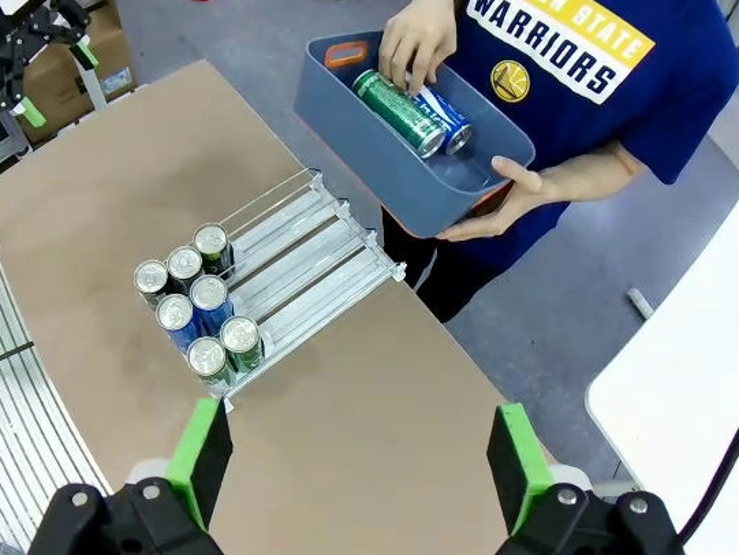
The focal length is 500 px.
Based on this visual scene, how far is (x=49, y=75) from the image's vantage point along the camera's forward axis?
5.998 ft

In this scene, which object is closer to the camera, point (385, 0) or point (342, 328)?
point (342, 328)

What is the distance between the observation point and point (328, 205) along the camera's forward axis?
0.897 metres

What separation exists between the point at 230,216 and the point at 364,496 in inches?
21.33

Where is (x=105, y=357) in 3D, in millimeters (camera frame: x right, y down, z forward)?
(-453, 139, 770)

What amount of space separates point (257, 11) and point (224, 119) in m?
1.902

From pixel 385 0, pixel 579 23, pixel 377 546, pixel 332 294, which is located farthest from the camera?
pixel 385 0

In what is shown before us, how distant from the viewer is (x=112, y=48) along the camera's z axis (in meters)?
1.938

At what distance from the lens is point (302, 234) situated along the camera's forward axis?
871mm

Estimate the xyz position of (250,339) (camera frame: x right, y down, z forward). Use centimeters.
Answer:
(-15.8, 8.3, 64.7)

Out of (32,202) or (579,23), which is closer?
(579,23)

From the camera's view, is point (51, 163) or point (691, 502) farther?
point (51, 163)

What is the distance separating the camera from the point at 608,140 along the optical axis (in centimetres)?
64.2

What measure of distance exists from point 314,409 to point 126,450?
31.9cm

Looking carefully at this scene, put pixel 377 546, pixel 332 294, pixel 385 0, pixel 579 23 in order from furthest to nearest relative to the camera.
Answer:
pixel 385 0 > pixel 332 294 > pixel 377 546 > pixel 579 23

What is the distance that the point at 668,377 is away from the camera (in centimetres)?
64.8

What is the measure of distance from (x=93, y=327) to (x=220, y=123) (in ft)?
1.605

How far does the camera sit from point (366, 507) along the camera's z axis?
0.687m

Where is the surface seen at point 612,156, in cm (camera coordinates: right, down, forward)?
(35.5, -17.4, 65.3)

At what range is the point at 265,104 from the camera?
2155 millimetres

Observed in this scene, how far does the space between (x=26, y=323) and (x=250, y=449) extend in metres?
0.497

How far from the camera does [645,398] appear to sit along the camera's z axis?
2.087ft

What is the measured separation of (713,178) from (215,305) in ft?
8.135
